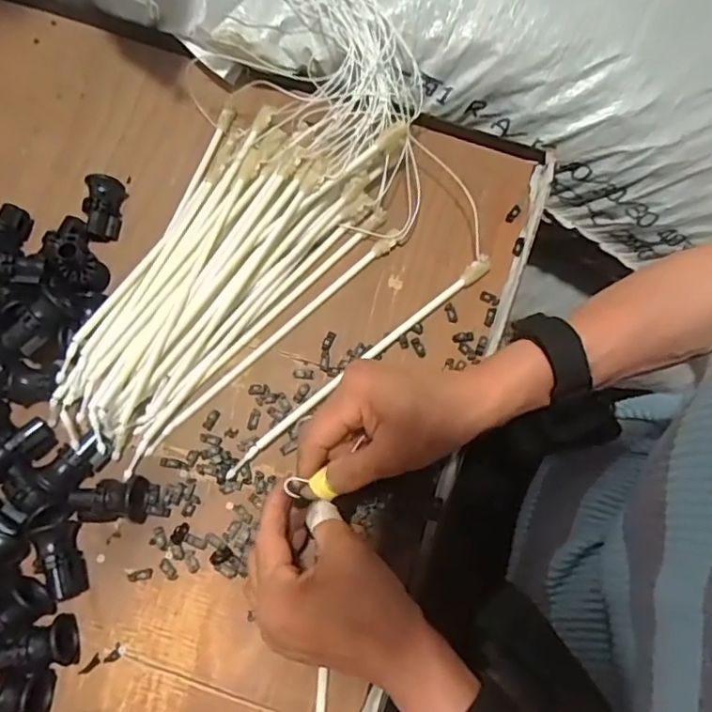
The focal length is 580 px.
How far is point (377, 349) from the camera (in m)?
0.419
